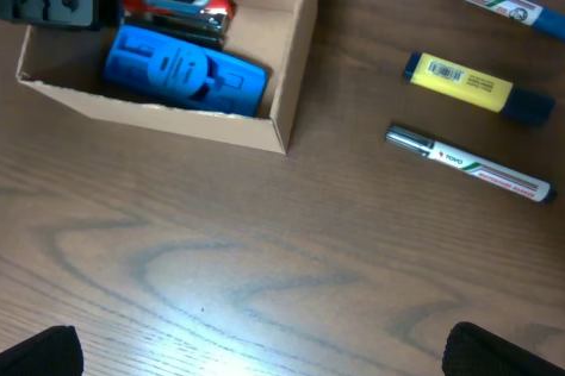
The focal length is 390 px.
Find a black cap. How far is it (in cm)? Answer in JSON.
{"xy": [528, 107], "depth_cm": 30.1}
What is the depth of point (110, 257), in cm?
35.7
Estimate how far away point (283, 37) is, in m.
0.35
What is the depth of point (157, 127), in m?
0.34
